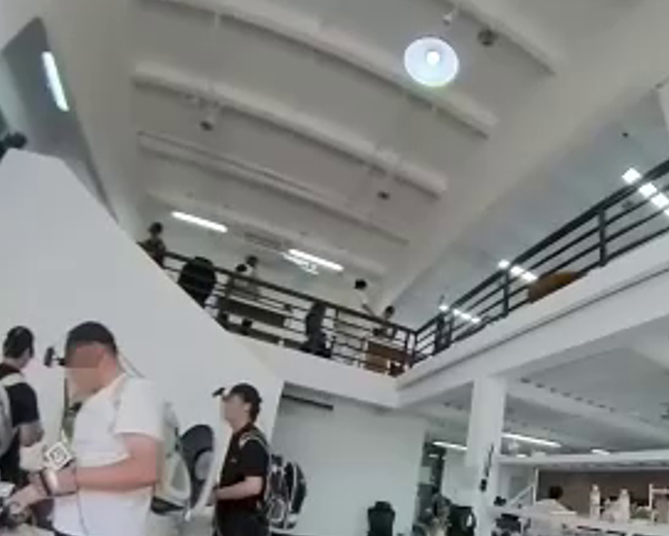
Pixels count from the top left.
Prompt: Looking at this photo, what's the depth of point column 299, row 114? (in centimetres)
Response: Roughly 637.9 cm from the viewpoint.

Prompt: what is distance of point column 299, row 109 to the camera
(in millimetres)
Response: Roughly 6367 mm.

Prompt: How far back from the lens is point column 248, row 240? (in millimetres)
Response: The camera is 9022 mm from point column 248, row 240.

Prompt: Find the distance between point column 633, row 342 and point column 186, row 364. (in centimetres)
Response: ~369.1 cm

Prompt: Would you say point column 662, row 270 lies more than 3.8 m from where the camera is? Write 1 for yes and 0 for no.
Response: 0

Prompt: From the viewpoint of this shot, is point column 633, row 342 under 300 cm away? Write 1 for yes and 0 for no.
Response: 1

